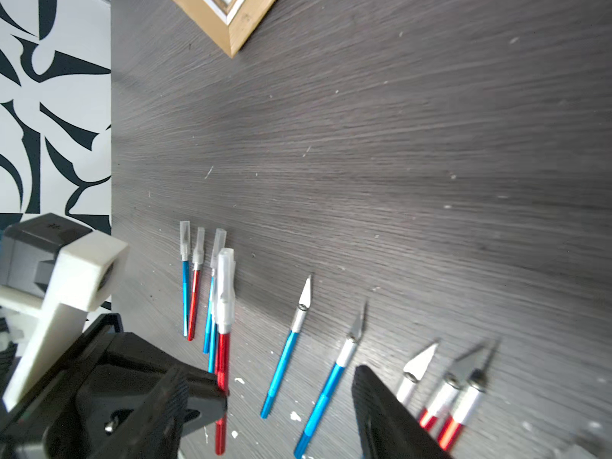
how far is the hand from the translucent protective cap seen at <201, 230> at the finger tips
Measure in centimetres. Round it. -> 23cm
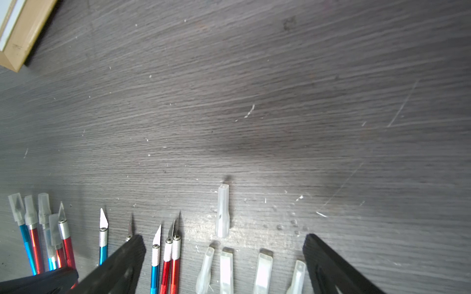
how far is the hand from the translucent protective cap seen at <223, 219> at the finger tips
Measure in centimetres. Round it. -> 4cm
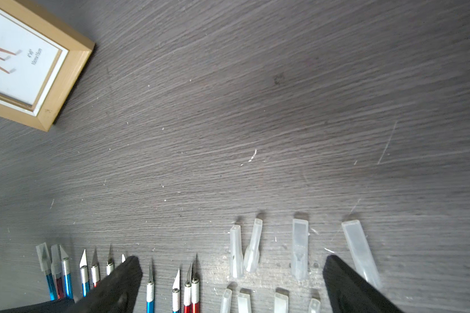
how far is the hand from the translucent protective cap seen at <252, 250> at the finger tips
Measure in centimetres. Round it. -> 8cm
